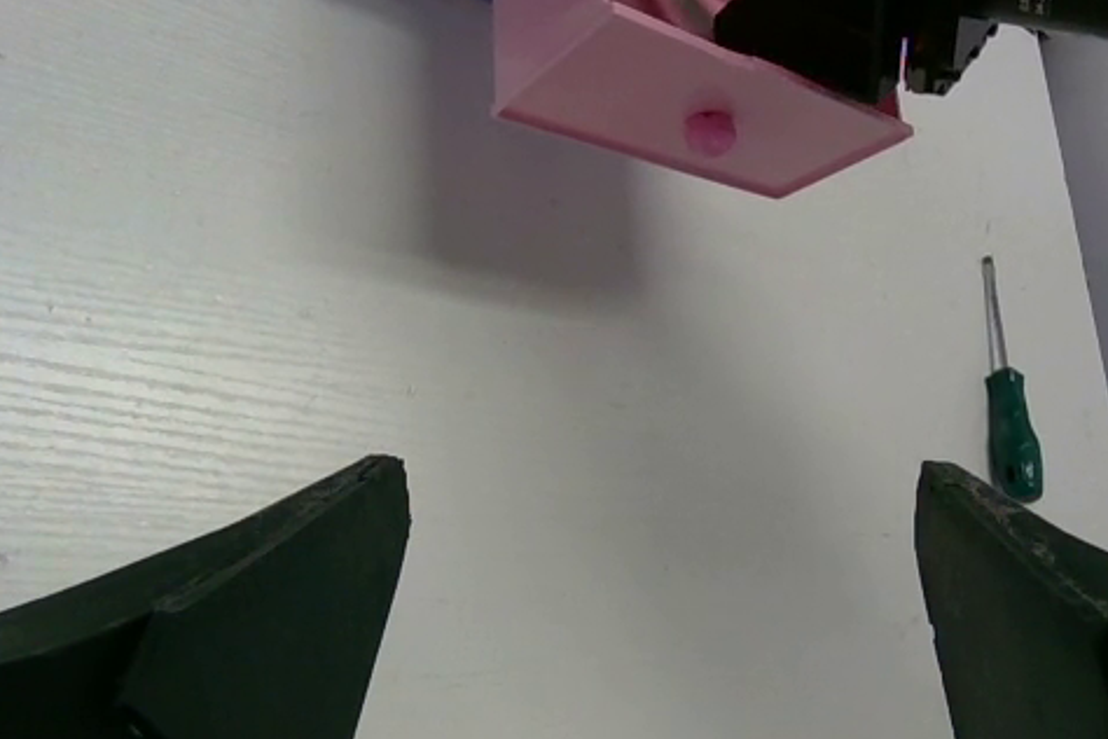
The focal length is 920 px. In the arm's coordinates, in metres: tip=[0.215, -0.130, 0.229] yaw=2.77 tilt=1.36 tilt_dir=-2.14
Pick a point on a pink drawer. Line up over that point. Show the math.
Pink drawer: at (597, 66)
Going straight down, the gripper lands at: (217, 612)
Gap right in the image ~ 0.045 m
Gap up in the image ~ 0.167 m
Image right, in the arm's axes = (cos(yaw), sin(yaw)) = (cos(2.77), sin(2.77)) = (-0.932, 0.363)
Image up, in the arm's axes = (-sin(yaw), cos(yaw)) = (-0.363, -0.932)
Move = gap right * image right + gap up * image up = 0.045 * (-0.932, 0.363) + 0.167 * (-0.363, -0.932) = (-0.103, -0.139) m
Goal = tip + move = (0.215, -0.130) + (-0.103, -0.139) = (0.112, -0.269) m
Length of the move = sqrt((-0.103)**2 + (-0.139)**2) = 0.173 m
Lined up before moving (within 0.02 m)? 0.173 >= 0.02, so no
